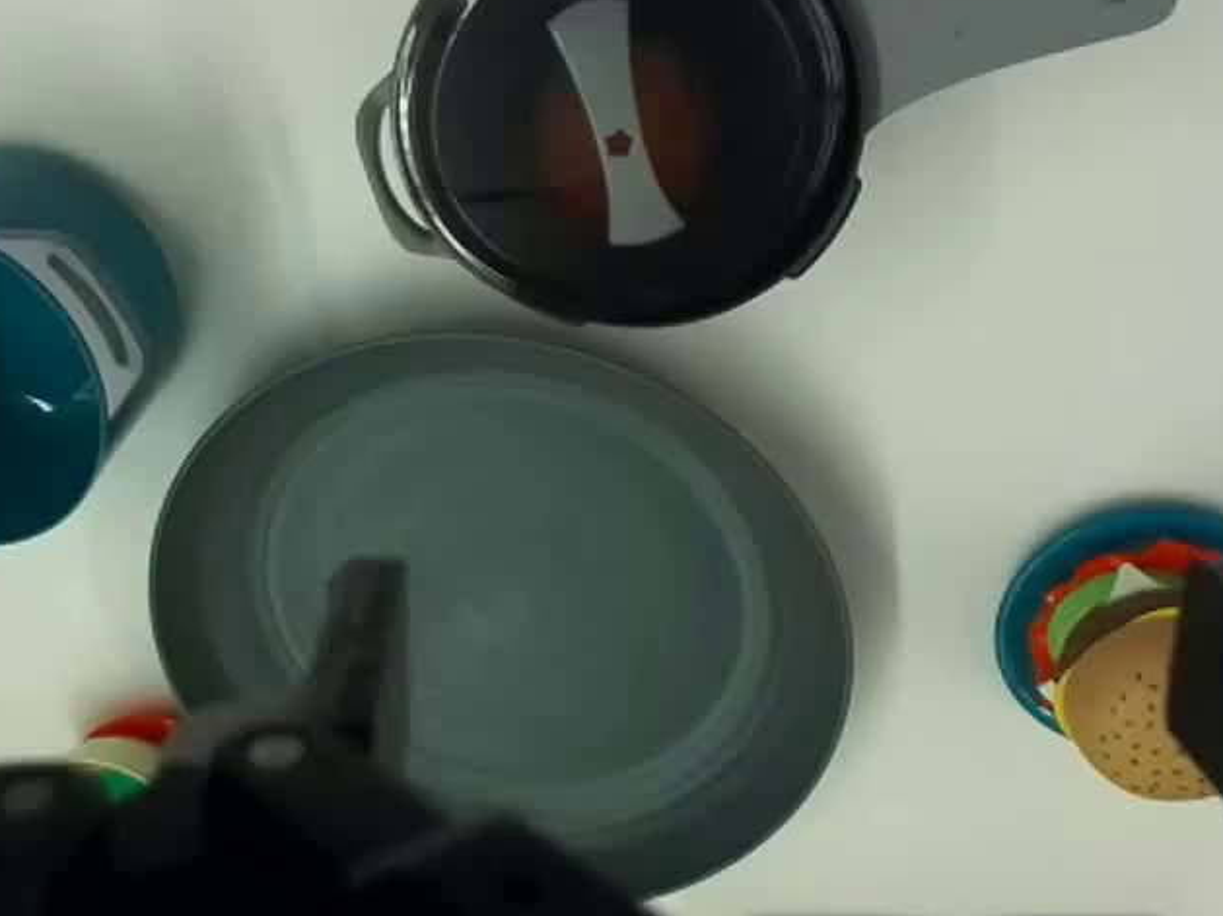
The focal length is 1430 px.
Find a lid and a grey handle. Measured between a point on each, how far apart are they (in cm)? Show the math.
Lid: at (628, 102), depth ≈ 33.7 cm
Grey handle: at (965, 24), depth ≈ 33.8 cm
Offset across the image ≈ 8.2 cm
Depth offset = 33.8 − 33.7 = 0.1 cm
Total distance = √(offset across the image² + depth offset²) = √(8.2² + 0.1²) = 8.2 cm
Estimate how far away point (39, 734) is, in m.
0.620
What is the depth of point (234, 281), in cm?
49.5
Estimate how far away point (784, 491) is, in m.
0.468
